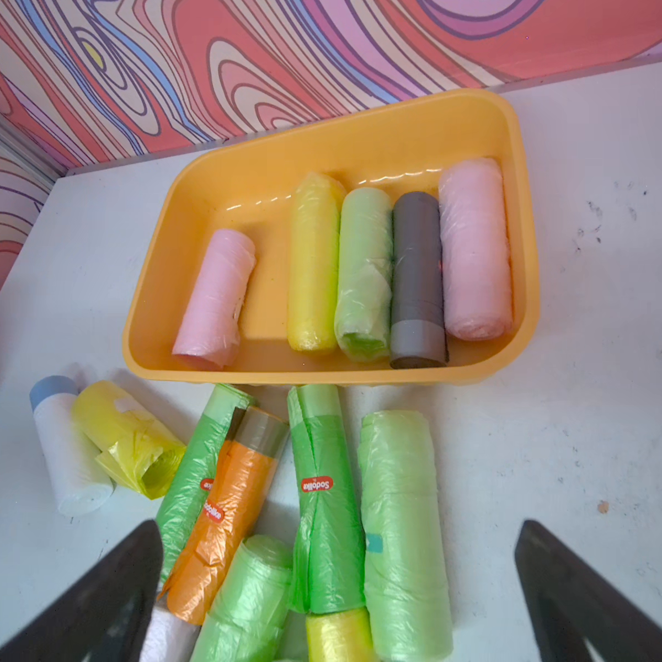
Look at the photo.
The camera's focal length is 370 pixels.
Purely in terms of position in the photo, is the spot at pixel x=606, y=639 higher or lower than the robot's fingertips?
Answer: Lower
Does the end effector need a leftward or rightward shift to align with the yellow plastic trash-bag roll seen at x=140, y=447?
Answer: left
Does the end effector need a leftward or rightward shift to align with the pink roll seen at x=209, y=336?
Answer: left
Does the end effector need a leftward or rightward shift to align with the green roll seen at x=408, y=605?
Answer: right
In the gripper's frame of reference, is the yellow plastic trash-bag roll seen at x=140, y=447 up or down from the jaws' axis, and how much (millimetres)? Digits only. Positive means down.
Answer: 146
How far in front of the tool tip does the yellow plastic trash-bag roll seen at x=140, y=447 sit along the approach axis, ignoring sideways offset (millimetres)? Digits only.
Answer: 189
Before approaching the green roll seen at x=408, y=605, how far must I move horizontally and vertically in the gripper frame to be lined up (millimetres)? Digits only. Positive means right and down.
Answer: (42, 149)
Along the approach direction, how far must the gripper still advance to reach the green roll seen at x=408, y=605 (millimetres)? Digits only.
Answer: 68
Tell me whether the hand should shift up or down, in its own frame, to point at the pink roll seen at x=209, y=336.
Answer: down
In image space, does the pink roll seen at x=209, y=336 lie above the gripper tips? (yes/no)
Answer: Yes
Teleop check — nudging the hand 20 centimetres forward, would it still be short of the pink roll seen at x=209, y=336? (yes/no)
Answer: Yes
